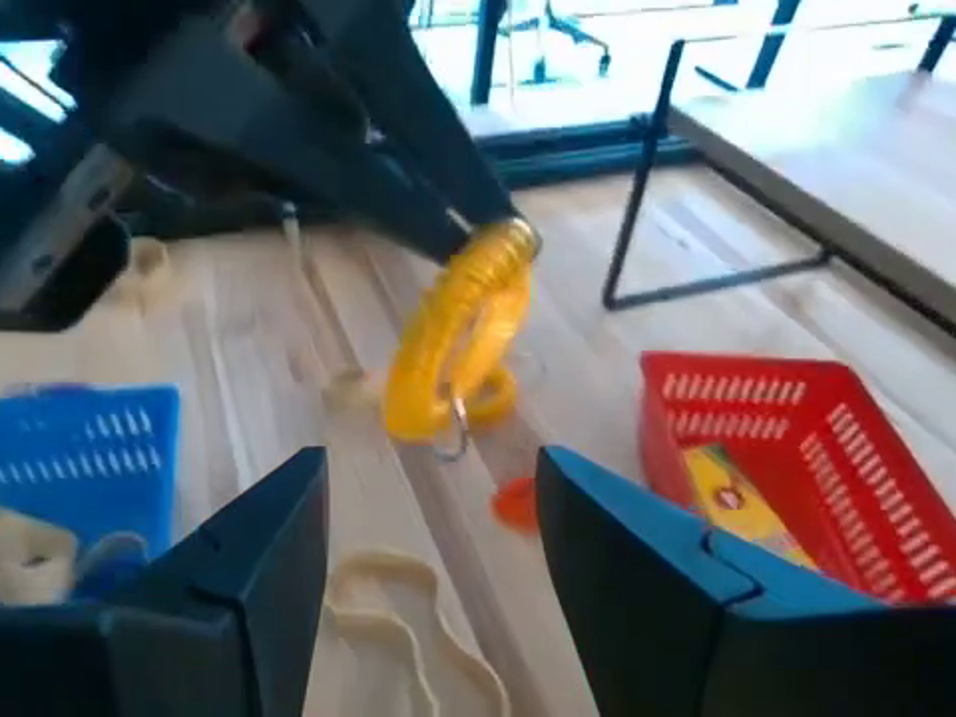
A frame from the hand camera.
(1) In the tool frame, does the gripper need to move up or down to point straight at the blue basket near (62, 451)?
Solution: down
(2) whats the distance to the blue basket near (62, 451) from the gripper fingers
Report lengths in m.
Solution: 0.283
